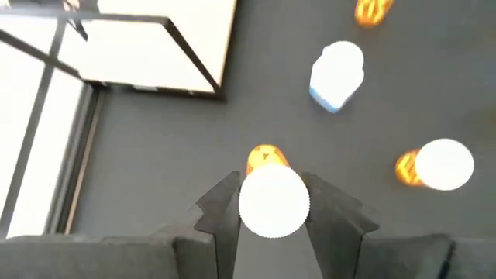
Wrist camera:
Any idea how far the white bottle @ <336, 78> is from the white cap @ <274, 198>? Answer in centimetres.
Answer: 19.8
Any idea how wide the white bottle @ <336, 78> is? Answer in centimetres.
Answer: 5.2
